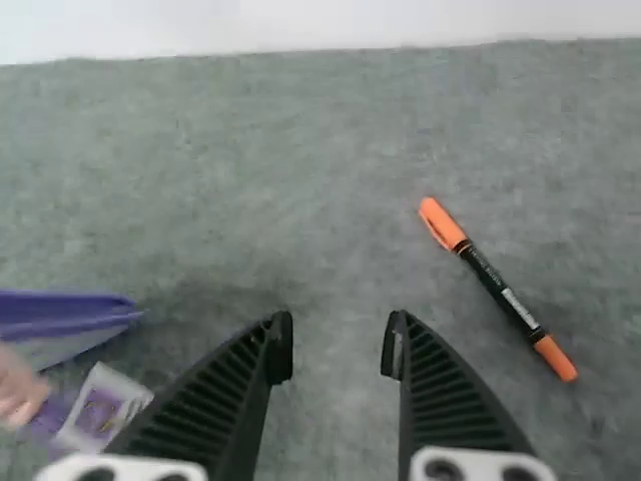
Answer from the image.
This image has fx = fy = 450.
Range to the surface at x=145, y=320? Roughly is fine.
Looks like 30 cm.
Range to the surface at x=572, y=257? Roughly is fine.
Looks like 29 cm.
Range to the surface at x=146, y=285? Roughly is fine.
Looks like 32 cm.
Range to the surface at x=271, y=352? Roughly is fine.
Looks like 11 cm.
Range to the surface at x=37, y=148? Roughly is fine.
Looks like 39 cm.
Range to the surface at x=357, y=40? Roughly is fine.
Looks like 41 cm.
